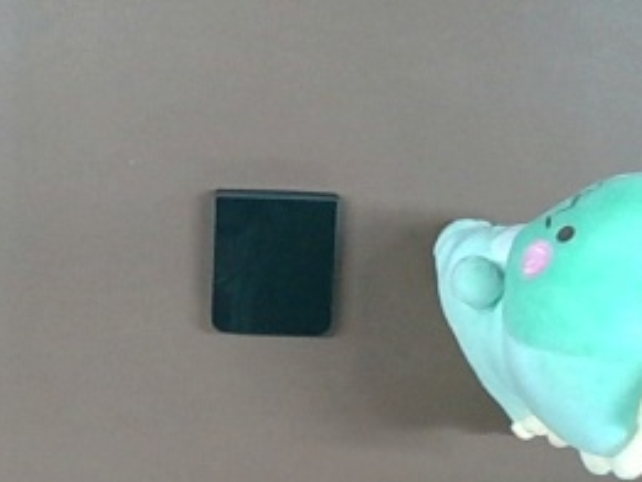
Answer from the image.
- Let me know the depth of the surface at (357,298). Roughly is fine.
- The surface at (357,298) has a depth from the camera of 23 inches.
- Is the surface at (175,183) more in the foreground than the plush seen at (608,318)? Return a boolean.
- False
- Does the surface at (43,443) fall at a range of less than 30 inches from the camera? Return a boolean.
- True
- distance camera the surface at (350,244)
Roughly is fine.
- The surface at (350,244) appears at a camera distance of 23 inches.
